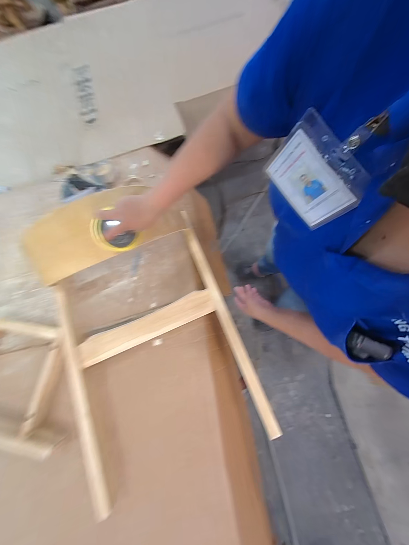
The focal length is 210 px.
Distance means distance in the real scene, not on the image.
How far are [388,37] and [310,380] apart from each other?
4.732 ft

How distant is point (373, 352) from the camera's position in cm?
24.8

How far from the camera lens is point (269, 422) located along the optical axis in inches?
22.38

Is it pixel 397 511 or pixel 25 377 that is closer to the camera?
pixel 25 377

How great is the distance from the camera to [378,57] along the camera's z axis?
15.6 cm

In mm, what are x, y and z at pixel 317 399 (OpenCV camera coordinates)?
(653, 734, 1227)

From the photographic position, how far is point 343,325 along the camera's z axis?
0.26 m

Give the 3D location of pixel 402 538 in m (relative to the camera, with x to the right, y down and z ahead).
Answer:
(1.016, 1.368, 1.087)

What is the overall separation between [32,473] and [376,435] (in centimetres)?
159.8

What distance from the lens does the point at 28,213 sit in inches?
35.78

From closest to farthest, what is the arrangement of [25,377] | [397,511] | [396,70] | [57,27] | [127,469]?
[396,70] < [127,469] < [25,377] < [397,511] < [57,27]

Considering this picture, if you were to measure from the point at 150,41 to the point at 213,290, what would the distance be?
65.48 inches

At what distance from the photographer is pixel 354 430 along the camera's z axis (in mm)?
1187

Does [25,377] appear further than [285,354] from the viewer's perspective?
No

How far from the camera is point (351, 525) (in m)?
1.09

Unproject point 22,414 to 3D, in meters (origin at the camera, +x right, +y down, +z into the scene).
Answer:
(-0.542, 0.425, 0.631)

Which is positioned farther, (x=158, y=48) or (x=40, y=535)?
(x=158, y=48)

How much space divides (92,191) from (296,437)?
1599mm

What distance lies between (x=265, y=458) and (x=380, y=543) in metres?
0.70

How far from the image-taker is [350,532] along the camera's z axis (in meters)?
1.09

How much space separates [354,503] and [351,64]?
1.78 meters

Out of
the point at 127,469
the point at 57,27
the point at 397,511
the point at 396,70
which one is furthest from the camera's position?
the point at 57,27

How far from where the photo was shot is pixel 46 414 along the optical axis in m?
0.64
